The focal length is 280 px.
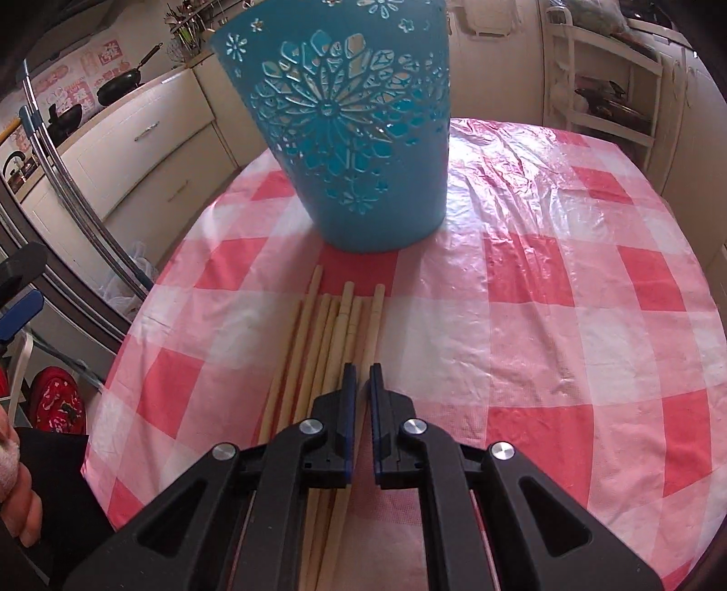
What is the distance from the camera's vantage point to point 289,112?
10.0 cm

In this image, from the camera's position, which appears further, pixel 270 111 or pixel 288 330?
pixel 288 330

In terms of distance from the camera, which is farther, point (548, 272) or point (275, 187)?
point (275, 187)

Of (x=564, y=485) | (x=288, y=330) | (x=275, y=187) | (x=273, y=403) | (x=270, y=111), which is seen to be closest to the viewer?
(x=564, y=485)

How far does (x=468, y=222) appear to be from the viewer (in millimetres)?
178

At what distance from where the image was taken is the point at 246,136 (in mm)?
1120

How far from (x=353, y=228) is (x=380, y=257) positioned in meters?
0.03

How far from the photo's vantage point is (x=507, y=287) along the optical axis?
143mm

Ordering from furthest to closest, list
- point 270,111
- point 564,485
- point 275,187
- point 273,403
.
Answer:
point 275,187
point 273,403
point 270,111
point 564,485

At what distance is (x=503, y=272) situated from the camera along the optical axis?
0.488ft

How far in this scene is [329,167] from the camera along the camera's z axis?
126 millimetres

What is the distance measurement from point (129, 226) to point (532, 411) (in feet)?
4.09

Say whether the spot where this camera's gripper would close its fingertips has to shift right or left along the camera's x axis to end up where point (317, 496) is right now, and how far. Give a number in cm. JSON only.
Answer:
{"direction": "left", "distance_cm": 2.1}

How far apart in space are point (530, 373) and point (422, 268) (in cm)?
8.6

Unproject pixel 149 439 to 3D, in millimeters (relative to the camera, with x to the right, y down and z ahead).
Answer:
(-142, 90, 128)

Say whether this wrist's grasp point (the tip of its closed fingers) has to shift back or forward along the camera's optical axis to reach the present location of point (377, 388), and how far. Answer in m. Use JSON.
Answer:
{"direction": "back", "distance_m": 0.026}

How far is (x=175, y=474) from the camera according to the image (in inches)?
4.46

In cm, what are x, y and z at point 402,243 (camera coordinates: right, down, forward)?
(2.5, -3.8, 17.4)

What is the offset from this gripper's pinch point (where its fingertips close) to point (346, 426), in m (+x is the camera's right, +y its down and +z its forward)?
(-0.006, 0.002, -0.047)

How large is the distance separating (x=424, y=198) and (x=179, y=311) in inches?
7.89

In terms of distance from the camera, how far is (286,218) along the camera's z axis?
227 mm

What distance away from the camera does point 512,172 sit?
20.2cm

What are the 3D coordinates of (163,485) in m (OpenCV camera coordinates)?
(-0.120, 0.109, 0.109)

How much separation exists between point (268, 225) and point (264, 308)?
0.299 ft

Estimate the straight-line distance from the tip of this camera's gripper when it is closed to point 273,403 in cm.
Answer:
4.9

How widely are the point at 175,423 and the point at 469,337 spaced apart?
7.08 inches
